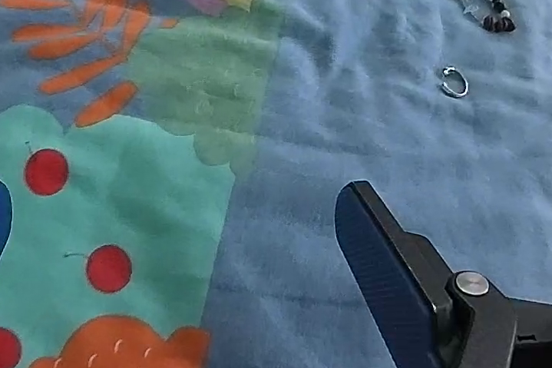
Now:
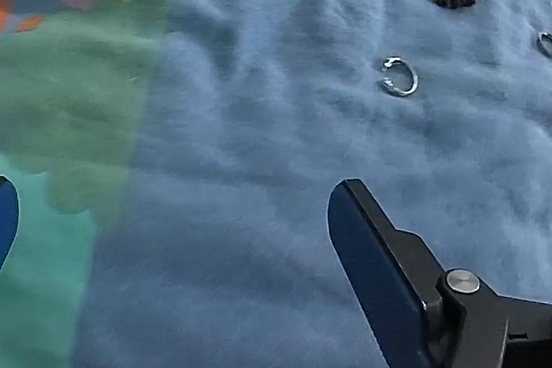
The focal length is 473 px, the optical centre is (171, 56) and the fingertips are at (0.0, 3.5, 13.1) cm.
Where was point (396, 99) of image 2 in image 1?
[451, 99]
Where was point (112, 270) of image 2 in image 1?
[244, 211]
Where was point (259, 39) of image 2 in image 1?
[349, 47]
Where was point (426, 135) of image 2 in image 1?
[474, 127]
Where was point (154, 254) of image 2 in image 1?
[276, 200]
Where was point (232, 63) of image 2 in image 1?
[329, 63]
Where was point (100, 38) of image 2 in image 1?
[228, 37]
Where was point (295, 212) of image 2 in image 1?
[379, 174]
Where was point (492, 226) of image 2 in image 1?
[526, 201]
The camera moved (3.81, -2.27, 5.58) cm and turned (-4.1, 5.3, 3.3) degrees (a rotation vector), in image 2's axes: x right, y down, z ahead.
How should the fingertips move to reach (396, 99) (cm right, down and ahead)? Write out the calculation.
Same point in image 1: (451, 99)
Lens distortion: noticeable, but triangulation still works here
Corrected for the turn = (451, 99) rotated by (4.1, -5.3, -3.3) degrees = (395, 50)
Shift in y = 50 - 99 = -49 px
Pixels from centre = 50 - 56 = -6 px
Depth = (focal length · move down - pixels from centre · move ahead) / shift = (473 · (-2.27) - (-6) · 5.58) / (-49) = (-1073.71 - (-33.48)) / (-49) = -1040.23 / (-49) = 21.2 cm
Right of the camera ≈ 11.0 cm
Down from the camera ≈ 2.1 cm
From the fingertips = (right, down, depth) - fingertips = (11.0, 2.1, 21.2) - (0.0, 3.5, 13.1) = (11.0, -1.4, 8.1) cm
Is that point where the fingertips would close? no
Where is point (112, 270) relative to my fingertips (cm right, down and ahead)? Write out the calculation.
Same point in image 1: (244, 211)
Lens distortion: too large to triangulate
Estimated depth ≈ 15.5 cm
Right of the camera ≈ -2.1 cm
Down from the camera ≈ 7.6 cm
From the fingertips = (right, down, depth) - fingertips = (-2.1, 7.6, 15.5) - (0.0, 3.5, 13.1) = (-2.1, 4.1, 2.4) cm
Is that point where the fingertips would close? no
